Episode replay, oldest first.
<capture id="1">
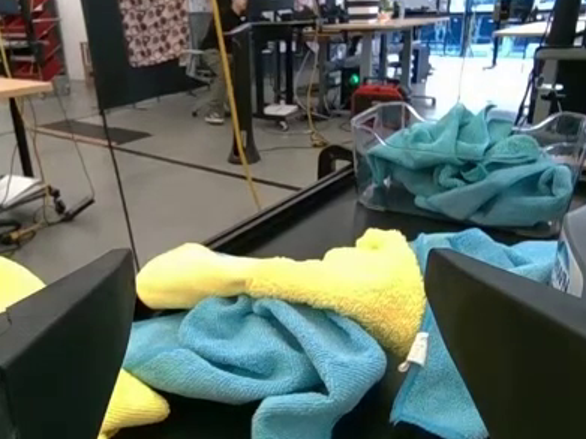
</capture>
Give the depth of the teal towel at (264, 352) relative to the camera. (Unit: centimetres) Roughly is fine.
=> 30
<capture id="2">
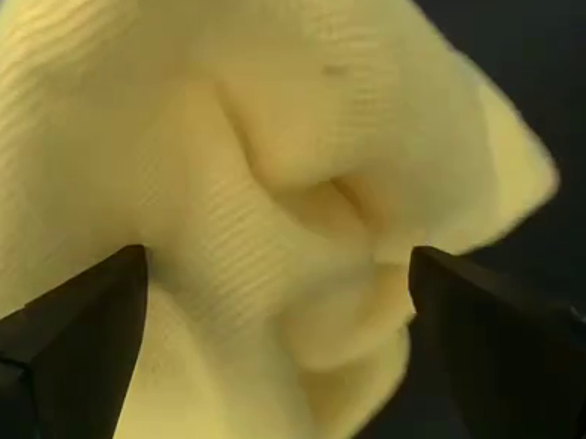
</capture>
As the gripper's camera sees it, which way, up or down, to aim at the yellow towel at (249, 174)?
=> up
